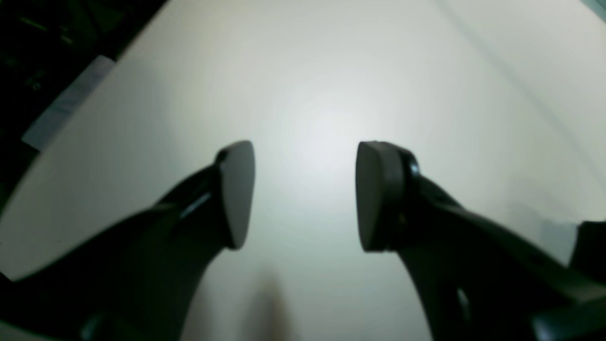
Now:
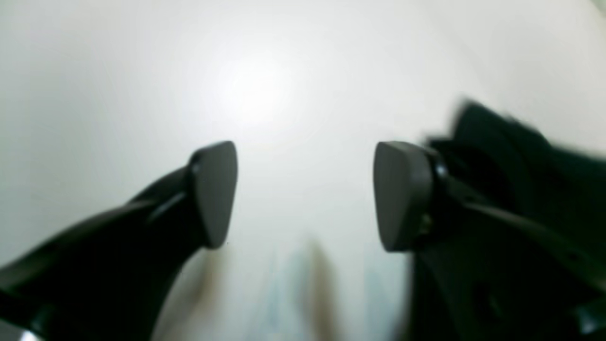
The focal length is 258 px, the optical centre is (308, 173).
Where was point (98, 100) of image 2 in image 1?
[302, 185]
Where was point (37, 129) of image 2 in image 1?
[267, 201]
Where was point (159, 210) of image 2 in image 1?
on the gripper
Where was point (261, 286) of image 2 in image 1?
out of view
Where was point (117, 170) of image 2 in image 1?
[312, 235]
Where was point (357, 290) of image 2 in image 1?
out of view
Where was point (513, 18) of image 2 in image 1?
out of view
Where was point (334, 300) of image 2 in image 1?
out of view
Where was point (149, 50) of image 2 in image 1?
[333, 152]
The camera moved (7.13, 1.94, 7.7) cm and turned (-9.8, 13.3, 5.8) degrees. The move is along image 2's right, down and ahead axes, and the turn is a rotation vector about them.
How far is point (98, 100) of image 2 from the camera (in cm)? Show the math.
Same point in image 1: (302, 185)
Lens distortion: small
Corrected for the turn = (302, 185) rotated by (9.8, -13.3, -5.8) degrees = (239, 144)
Parallax in x = 239 - 98 = 141 px
Pixels from centre = 239 - 308 = -69 px
Depth = (focal length × move right - pixels from centre × move ahead) / parallax = (258 × 7.13 - (-69) × 7.7) / 141 = (1839.54 - (-531.3)) / 141 = 2370.84 / 141 = 16.8 cm
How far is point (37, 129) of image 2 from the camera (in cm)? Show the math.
Same point in image 1: (267, 201)
Lens distortion: too large to triangulate
Estimated depth ≈ 15.2 cm
